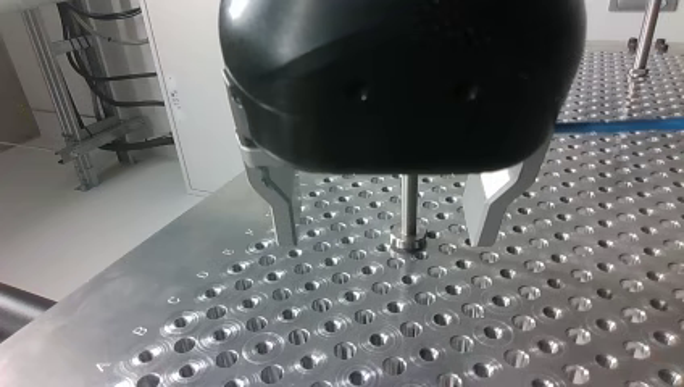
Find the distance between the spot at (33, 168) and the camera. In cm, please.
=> approximately 204.8 cm
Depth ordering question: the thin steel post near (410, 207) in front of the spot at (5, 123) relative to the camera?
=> yes
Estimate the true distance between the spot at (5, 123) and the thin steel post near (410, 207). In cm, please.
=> approximately 250.5 cm
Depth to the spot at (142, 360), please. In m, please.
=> approximately 0.190 m
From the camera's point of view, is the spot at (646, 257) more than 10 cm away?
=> yes
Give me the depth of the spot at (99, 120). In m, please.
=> approximately 1.918 m
